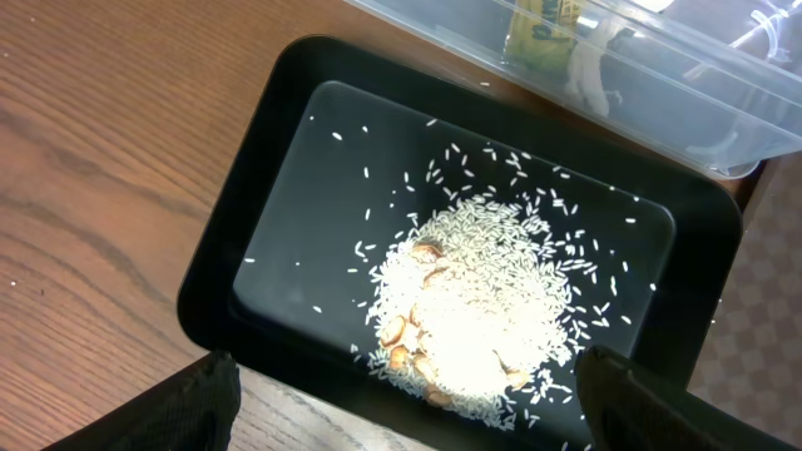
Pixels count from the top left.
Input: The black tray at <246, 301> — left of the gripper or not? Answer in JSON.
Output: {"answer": true}
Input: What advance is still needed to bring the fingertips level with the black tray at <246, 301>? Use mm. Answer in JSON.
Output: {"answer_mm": 142}
